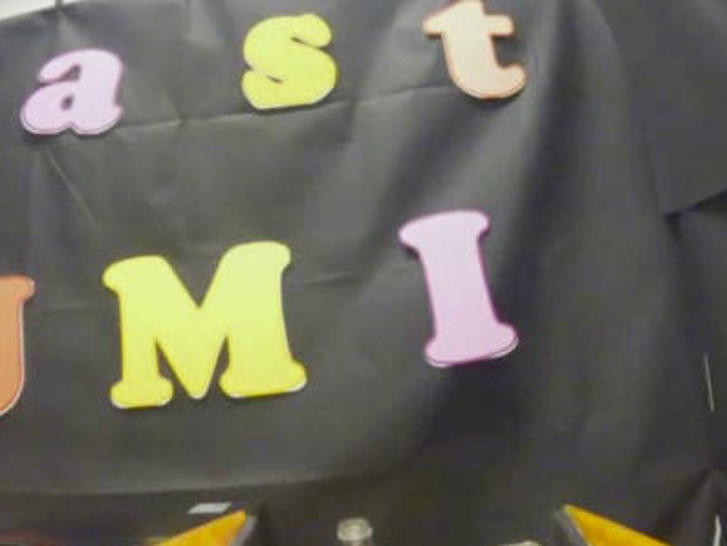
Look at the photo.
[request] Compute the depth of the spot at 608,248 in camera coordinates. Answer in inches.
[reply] About 41.1 in
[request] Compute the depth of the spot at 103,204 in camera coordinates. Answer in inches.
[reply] About 41.7 in
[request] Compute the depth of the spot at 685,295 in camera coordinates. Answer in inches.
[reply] About 40.1 in
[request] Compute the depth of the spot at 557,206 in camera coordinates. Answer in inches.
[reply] About 42.4 in
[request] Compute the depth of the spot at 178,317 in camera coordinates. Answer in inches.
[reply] About 39.9 in
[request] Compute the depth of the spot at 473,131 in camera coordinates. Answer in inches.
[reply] About 43.9 in
